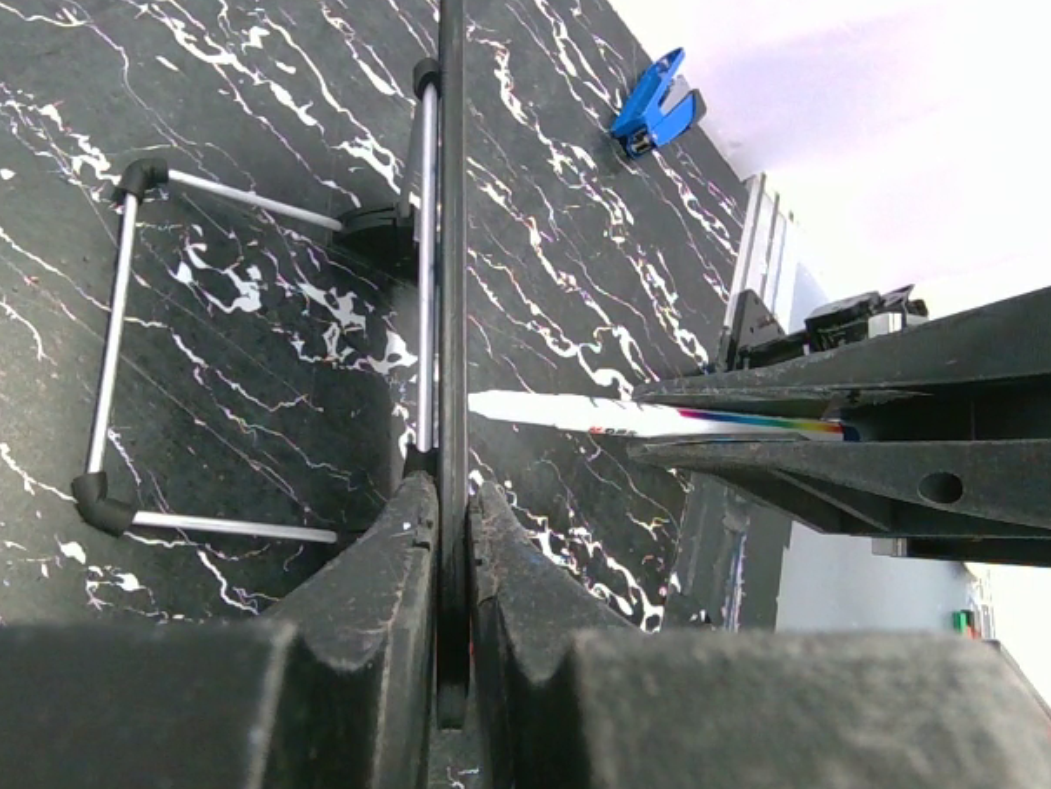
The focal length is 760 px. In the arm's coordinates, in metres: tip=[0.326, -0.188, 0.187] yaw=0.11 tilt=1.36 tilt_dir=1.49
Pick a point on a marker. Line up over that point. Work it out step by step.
Marker: pixel (642, 417)
Going straight down, the gripper lands at: (133, 597)
Error right in the image ~ 0.078 m
Error up in the image ~ 0.039 m
Image right, in the arm's axes = (cos(yaw), sin(yaw)) = (cos(0.11), sin(0.11)) = (0.994, 0.110)
Image up, in the arm's axes = (-sin(yaw), cos(yaw)) = (-0.110, 0.994)
Move = error right * image right + error up * image up = 0.078 * (0.994, 0.110) + 0.039 * (-0.110, 0.994) = (0.073, 0.047) m
Goal = tip + move = (0.326, -0.188) + (0.073, 0.047) = (0.399, -0.141) m
Length of the move = sqrt(0.073**2 + 0.047**2) = 0.087 m
Lined up before moving (within 0.02 m)? 0.087 >= 0.02, so no
